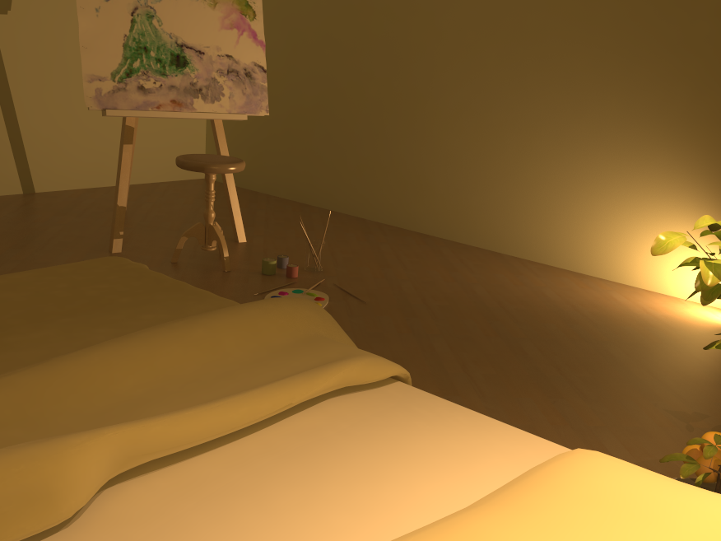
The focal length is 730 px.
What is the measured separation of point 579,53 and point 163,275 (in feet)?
9.66

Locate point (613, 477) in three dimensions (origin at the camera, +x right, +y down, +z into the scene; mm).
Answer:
(373, 304, 1065)

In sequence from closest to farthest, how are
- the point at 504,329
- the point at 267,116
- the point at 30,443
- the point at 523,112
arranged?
1. the point at 30,443
2. the point at 504,329
3. the point at 523,112
4. the point at 267,116

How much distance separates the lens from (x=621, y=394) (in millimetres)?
2698

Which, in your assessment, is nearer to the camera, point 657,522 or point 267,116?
point 657,522

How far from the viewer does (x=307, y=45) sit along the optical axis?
5.38m

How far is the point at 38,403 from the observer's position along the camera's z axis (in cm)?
134

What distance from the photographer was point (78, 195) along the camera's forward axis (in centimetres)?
521

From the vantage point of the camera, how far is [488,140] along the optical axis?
459 centimetres

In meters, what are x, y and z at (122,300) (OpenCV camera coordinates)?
(-0.64, 0.08, 1.98)

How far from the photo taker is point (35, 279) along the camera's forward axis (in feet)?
6.83

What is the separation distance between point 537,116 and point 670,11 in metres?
0.90

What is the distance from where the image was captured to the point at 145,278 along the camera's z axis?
2165 mm

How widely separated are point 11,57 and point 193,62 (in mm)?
1605

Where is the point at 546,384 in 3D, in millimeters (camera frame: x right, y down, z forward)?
(696, 429, 2720)

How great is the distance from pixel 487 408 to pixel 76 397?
1.49 metres

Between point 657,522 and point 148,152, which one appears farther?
point 148,152

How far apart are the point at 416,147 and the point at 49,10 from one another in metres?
2.63

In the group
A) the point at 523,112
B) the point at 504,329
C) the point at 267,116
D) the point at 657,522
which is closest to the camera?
the point at 657,522

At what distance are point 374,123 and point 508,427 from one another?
3.84 metres

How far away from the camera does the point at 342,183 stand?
5382 millimetres

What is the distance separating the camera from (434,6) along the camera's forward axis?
4.67 metres
